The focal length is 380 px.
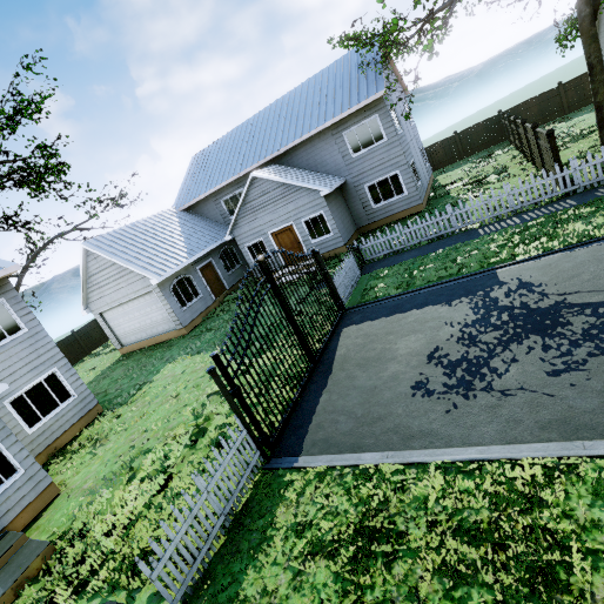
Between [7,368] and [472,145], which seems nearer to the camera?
[7,368]

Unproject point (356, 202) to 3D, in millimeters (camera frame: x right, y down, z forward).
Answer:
(3083, -5709, 21789)

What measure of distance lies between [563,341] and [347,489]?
491cm

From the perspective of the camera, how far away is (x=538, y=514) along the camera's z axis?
4.67 m

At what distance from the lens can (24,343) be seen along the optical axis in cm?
1285

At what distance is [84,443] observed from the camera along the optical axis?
1262 cm

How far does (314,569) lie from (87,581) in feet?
16.1

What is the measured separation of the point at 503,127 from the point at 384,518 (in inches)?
1238

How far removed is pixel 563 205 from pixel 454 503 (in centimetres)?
1184

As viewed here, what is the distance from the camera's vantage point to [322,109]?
20827mm

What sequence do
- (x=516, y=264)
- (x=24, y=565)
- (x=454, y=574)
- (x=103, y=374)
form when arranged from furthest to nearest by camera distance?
(x=103, y=374)
(x=516, y=264)
(x=24, y=565)
(x=454, y=574)

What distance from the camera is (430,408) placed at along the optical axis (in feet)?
23.7

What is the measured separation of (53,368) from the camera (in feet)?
44.2

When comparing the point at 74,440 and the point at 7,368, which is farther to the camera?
the point at 74,440

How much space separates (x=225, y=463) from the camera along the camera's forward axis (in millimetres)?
6878

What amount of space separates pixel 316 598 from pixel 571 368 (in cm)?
546

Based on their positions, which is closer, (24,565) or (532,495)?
(532,495)

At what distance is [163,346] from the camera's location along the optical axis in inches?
785

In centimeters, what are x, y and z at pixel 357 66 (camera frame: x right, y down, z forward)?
(306, -1313, 2119)

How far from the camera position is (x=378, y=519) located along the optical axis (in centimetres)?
554

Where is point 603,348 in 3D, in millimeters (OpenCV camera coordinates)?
(5174, 797, 6738)

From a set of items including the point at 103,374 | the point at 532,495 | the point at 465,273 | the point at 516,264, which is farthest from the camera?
the point at 103,374

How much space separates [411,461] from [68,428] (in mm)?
12770
